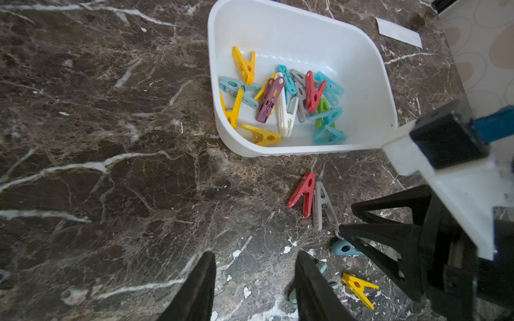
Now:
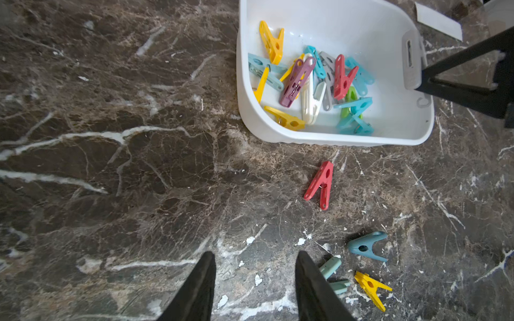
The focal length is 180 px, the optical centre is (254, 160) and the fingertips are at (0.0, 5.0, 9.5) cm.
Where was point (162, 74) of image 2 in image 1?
[142, 103]
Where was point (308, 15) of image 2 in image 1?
[276, 38]
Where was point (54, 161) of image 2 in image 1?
[36, 196]
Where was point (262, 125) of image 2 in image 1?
[236, 143]
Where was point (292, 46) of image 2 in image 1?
[264, 66]
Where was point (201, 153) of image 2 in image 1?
[183, 174]
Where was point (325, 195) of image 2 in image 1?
[308, 203]
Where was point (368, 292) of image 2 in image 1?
[356, 293]
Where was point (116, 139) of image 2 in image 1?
[98, 168]
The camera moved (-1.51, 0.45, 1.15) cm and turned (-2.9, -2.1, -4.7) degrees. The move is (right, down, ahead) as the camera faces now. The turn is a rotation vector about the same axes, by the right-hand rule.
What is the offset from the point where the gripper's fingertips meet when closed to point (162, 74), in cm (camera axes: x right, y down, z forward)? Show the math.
Same point in image 1: (142, 103)
Lens distortion: small, but non-square pixels can throw off triangulation
Depth ≈ 18.3 cm
Right of the camera ≈ -9.3 cm
Down from the camera ≈ -8.2 cm
Offset = (right, down, depth) - fingertips = (-9.3, -8.2, 18.3) - (0.0, 5.0, 9.5) = (-9.3, -13.2, 8.8) cm
Is that point where the fingertips would close? no
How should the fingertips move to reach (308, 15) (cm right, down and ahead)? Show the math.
Same point in image 1: (276, 38)
Lens distortion: small
Corrected for the turn = (276, 38) rotated by (2.9, 2.1, 4.7) degrees = (294, 26)
Shift in x = 294 - 308 = -14 px
Pixels from centre = 294 - 254 = 40 px
Depth = (focal length × move right - pixels from centre × move ahead) / shift = (180 × (-1.51) - 40 × 1.15) / (-14) = (-271.8 - 46) / (-14) = -317.8 / (-14) = 22.7 cm
Right of the camera ≈ 6.8 cm
Down from the camera ≈ -17.1 cm
Offset = (right, down, depth) - fingertips = (6.8, -17.1, 22.7) - (0.0, 5.0, 9.5) = (6.8, -22.1, 13.2) cm
Is that point where the fingertips would close? no
